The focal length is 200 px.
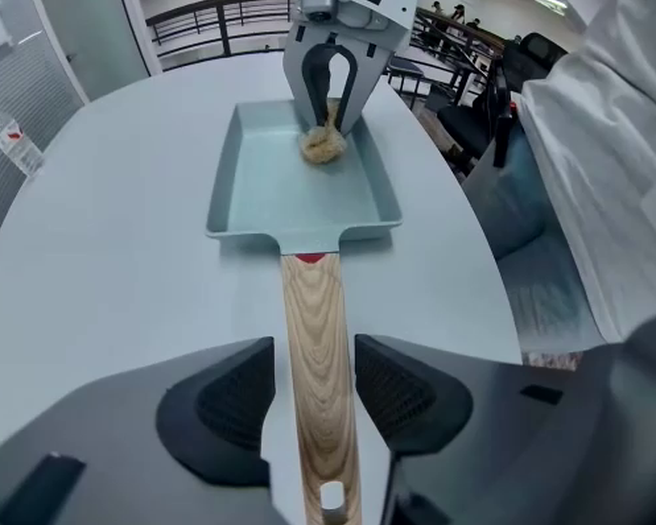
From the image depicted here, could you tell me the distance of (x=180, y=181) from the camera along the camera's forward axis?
18.5cm

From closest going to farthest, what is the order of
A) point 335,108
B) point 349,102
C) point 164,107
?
point 349,102 < point 335,108 < point 164,107

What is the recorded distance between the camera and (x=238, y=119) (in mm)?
200

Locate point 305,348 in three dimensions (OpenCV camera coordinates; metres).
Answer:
(-0.012, 0.046, 0.103)

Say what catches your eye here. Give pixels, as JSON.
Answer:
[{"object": "water bottle", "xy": [11, 140]}]

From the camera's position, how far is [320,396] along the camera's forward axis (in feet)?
0.302

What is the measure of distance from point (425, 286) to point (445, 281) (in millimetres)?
24

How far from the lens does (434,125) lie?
1.372m

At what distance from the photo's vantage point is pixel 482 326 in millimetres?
165

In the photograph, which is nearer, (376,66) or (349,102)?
(376,66)

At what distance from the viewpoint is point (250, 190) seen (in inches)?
7.46

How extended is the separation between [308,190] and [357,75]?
124 mm

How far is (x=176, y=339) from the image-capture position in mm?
136

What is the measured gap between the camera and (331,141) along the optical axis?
6.99 inches

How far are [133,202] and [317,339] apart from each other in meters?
0.258

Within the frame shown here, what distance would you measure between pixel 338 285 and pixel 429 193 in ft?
0.582

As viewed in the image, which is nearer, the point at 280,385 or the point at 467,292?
the point at 280,385

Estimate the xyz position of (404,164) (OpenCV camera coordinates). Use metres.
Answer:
(0.099, -0.122, 0.225)
